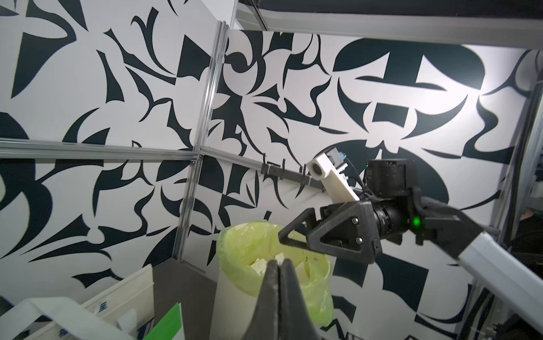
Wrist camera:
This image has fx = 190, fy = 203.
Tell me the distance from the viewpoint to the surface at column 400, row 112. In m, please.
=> 0.598 m
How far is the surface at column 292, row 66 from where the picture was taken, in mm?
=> 703 mm
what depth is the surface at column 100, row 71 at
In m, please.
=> 0.452 m
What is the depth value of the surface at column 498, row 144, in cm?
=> 52.7 cm
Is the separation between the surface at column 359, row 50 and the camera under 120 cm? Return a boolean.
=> True
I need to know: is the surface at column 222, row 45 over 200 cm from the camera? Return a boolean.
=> False
